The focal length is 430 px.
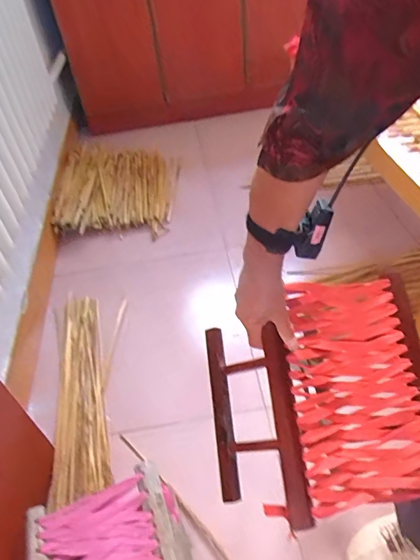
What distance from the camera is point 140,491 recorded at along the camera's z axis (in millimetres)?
733

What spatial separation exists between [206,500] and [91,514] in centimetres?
23.4

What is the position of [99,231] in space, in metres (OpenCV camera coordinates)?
(-0.360, -0.158, 1.405)

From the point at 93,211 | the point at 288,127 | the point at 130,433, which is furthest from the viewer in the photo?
the point at 93,211

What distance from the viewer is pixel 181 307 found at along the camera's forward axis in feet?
4.115

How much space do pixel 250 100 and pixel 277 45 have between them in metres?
0.213

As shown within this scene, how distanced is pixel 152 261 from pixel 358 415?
34.18 inches

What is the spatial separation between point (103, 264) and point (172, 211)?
0.990 feet

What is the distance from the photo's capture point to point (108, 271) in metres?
1.346

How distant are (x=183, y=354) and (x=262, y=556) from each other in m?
0.517

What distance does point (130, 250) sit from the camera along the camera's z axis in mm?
1360

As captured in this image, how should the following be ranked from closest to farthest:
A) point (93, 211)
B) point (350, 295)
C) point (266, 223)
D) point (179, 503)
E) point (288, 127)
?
1. point (288, 127)
2. point (266, 223)
3. point (350, 295)
4. point (179, 503)
5. point (93, 211)

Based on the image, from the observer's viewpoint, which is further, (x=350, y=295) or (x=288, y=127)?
(x=350, y=295)

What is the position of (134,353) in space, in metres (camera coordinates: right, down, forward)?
(-0.204, 0.198, 1.163)

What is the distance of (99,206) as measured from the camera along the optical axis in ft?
4.708

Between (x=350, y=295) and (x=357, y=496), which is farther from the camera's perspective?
(x=350, y=295)

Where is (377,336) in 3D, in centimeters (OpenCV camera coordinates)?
(24.0, 8.1, 61.9)

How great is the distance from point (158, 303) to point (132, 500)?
60.8 cm

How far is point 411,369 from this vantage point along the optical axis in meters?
0.604

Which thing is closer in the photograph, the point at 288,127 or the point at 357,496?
the point at 288,127

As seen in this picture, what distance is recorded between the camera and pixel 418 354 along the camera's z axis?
61.3 centimetres

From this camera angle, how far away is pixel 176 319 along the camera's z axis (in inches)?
48.54

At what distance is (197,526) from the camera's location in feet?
2.676
